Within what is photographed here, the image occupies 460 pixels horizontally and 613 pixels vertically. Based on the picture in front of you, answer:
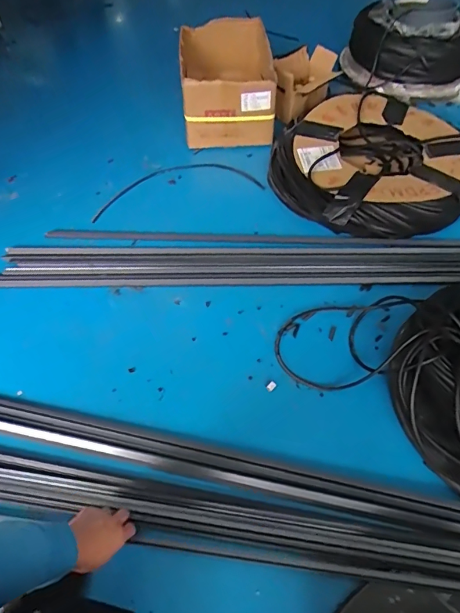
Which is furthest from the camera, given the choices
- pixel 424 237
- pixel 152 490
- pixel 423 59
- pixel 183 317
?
pixel 423 59

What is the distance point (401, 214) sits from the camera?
3.385ft

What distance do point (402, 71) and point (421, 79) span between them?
0.066 m

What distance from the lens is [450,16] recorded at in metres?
1.330

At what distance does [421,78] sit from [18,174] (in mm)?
1261

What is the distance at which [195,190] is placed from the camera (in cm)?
119.5

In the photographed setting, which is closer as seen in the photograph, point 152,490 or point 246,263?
point 152,490

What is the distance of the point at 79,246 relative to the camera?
1041mm

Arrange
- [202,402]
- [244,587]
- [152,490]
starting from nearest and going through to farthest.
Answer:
[244,587] → [152,490] → [202,402]

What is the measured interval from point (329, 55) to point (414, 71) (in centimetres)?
27.7

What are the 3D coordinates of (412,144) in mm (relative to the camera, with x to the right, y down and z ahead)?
(502, -446, 1194)

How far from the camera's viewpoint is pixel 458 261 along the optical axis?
3.278ft

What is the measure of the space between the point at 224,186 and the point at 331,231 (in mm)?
328

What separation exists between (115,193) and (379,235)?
0.704m

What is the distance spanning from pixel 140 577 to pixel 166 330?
17.65 inches

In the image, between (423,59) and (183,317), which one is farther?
(423,59)

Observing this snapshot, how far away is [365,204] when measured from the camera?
1.037 meters

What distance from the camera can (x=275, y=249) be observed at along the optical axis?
102.9 centimetres

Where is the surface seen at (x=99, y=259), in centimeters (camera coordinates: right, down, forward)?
(-30.8, -11.0, 102.6)

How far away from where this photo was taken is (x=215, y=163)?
124.3cm

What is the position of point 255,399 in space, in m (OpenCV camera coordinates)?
(0.049, 0.176, 0.828)

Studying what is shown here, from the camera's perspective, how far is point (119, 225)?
3.781ft

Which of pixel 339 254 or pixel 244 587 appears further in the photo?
pixel 339 254
